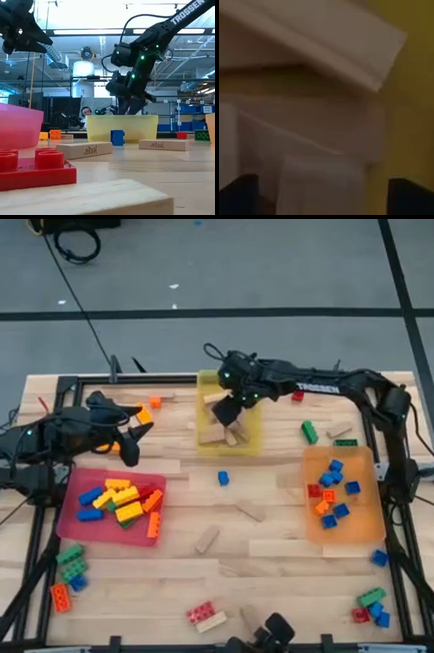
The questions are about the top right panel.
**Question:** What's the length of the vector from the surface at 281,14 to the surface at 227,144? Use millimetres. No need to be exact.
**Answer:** 50

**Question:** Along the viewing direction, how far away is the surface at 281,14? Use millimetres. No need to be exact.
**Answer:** 149

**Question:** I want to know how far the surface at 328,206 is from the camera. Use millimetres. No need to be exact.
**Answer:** 139

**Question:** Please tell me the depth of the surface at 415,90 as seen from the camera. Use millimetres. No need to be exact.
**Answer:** 177

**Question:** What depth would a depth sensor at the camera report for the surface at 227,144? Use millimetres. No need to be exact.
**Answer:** 137

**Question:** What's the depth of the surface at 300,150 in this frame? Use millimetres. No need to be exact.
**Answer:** 142

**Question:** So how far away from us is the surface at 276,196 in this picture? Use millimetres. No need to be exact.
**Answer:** 139

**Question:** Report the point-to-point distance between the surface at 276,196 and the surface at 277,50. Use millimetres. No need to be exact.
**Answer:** 55

